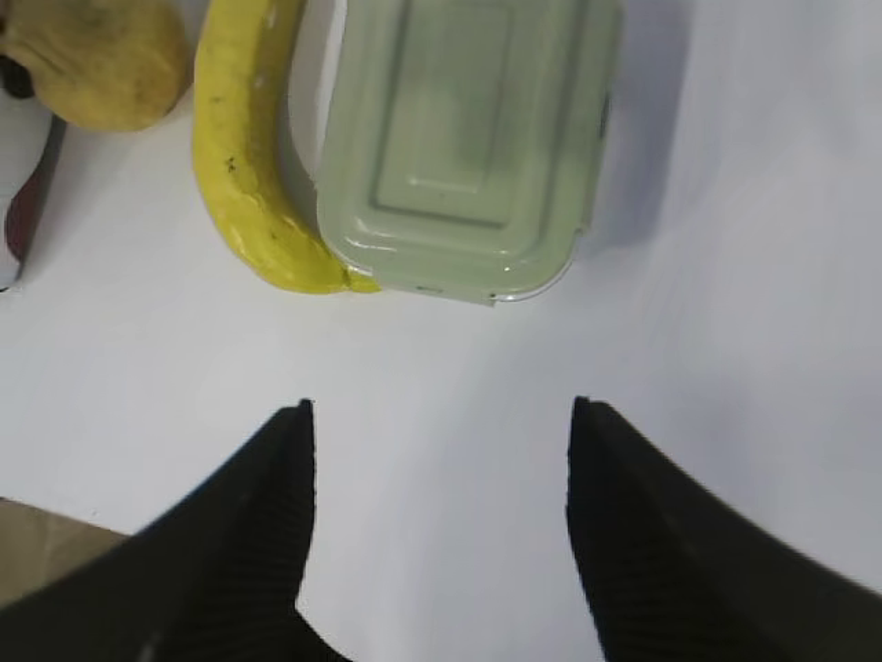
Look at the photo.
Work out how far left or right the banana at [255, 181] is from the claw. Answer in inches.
Probably 3.0 in left.
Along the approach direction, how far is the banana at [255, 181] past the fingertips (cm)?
19.2 cm or so.
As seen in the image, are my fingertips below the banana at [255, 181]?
Yes.
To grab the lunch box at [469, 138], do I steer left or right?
Right, judging by the image.
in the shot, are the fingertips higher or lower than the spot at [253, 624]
In the shot, the fingertips appear higher than the spot at [253, 624].
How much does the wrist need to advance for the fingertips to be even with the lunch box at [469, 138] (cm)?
About 15.2 cm.
